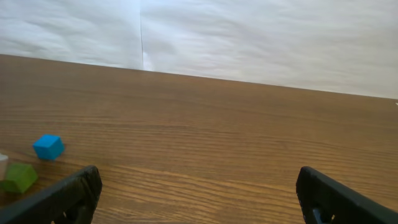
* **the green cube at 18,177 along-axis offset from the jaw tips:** 10.8 centimeters.
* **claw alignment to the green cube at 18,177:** 22.8 centimeters to the left and 11.7 centimeters down.
